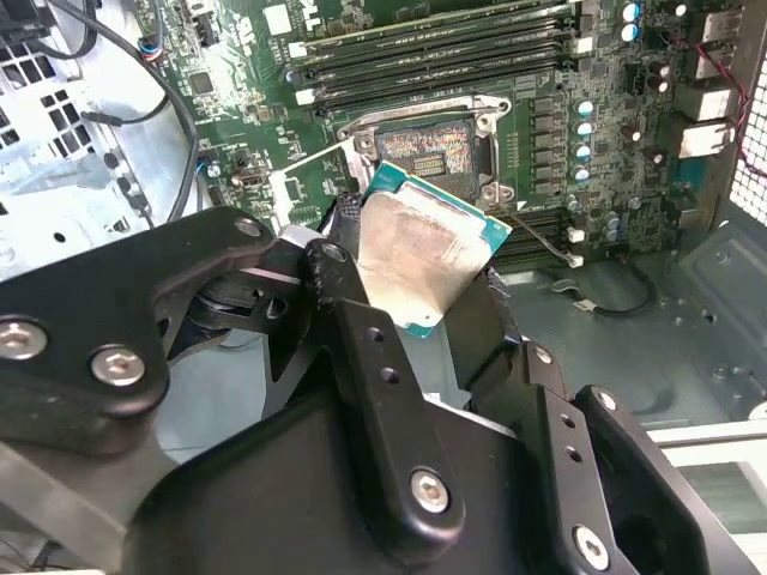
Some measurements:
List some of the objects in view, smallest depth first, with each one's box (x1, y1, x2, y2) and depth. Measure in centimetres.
- black cable: [30, 0, 97, 60]; 24.8 cm
- green motherboard: [159, 0, 739, 261]; 27.9 cm
- black cable: [81, 93, 169, 127]; 28.8 cm
- metal CPU socket: [375, 120, 478, 196]; 28.8 cm
- black cable: [539, 260, 658, 319]; 32.1 cm

